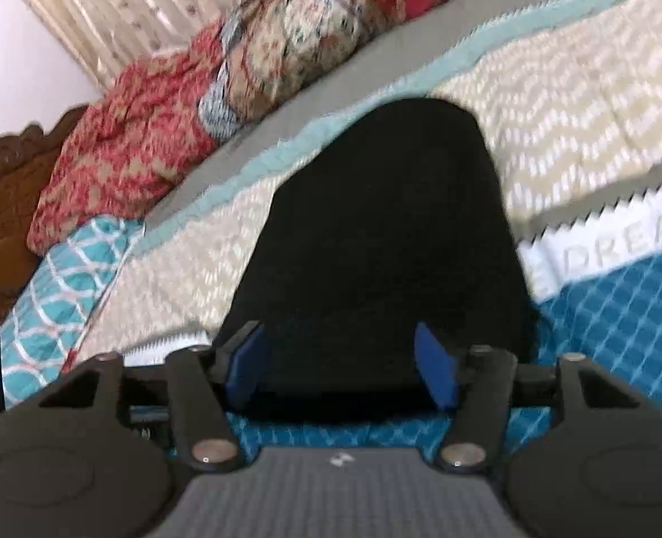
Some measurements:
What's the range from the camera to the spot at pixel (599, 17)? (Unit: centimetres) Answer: 30.1
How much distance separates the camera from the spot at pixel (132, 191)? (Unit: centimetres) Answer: 87.7
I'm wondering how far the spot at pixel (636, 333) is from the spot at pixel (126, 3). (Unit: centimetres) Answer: 163.1
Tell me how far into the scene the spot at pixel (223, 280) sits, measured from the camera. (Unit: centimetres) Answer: 45.8
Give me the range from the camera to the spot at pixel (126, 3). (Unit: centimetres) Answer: 114.7
